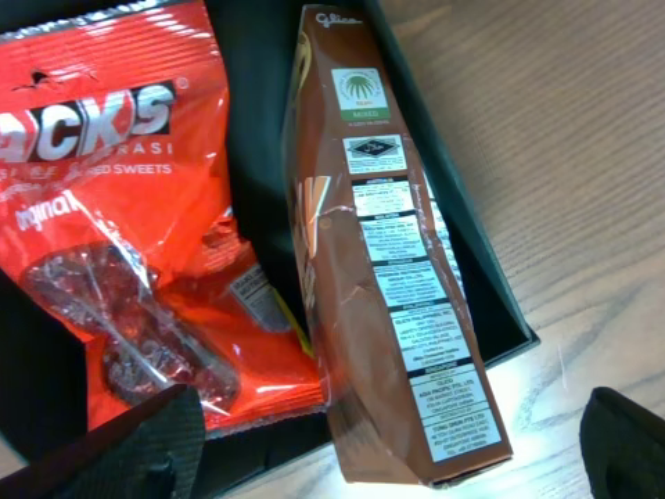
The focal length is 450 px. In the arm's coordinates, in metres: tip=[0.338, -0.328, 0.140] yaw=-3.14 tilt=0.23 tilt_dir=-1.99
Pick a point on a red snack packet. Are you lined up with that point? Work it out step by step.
Red snack packet: at (82, 208)
Going straight down, the gripper lands at: (377, 362)
Gap right in the image ~ -0.093 m
Gap up in the image ~ 0.032 m
Image right, in the arm's axes = (cos(yaw), sin(yaw)) = (cos(-3.14), sin(-3.14)) = (-1.000, -0.002)
Image up, in the arm's axes = (-sin(yaw), cos(yaw)) = (0.002, -1.000)
Move = gap right * image right + gap up * image up = -0.093 * (-1.000, -0.002) + 0.032 * (0.002, -1.000) = (0.093, -0.032) m
Goal = tip + move = (0.338, -0.328) + (0.093, -0.032) = (0.431, -0.360) m
Length of the move = sqrt(0.093**2 + (-0.032)**2) = 0.098 m
Lined up (within 0.02 m)? 0.098 >= 0.02, so no
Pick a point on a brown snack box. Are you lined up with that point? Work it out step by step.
Brown snack box: at (385, 279)
Going straight down, the gripper lands at: (377, 362)
Gap right in the image ~ 0.003 m
Gap up in the image ~ 0.018 m
Image right, in the arm's axes = (cos(yaw), sin(yaw)) = (cos(-3.14), sin(-3.14)) = (-1.000, -0.002)
Image up, in the arm's axes = (-sin(yaw), cos(yaw)) = (0.002, -1.000)
Move = gap right * image right + gap up * image up = 0.003 * (-1.000, -0.002) + 0.018 * (0.002, -1.000) = (-0.003, -0.018) m
Goal = tip + move = (0.338, -0.328) + (-0.003, -0.018) = (0.335, -0.346) m
Length of the move = sqrt((-0.003)**2 + (-0.018)**2) = 0.018 m
Lined up (within 0.02 m)? 0.018 < 0.02, so yes
